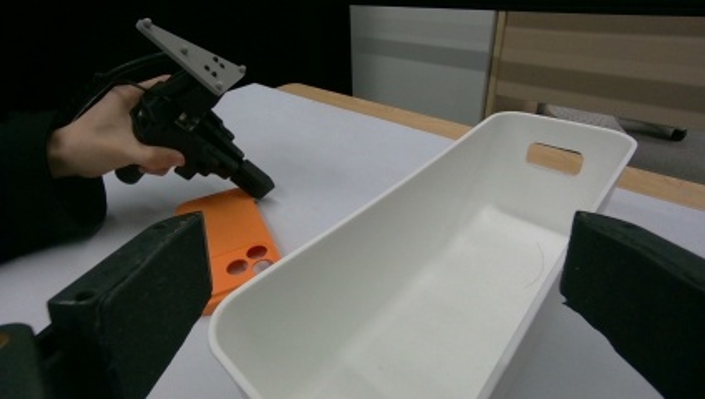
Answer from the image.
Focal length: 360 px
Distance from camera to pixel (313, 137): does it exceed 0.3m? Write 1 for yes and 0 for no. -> 1
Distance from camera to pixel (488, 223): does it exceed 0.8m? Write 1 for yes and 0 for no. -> 0
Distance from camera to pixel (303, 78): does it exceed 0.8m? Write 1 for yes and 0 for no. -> 1
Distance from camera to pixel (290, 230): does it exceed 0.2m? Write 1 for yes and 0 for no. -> 1
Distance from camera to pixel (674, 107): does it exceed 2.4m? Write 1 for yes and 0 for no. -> 0
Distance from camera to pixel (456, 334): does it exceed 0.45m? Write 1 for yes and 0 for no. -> 0
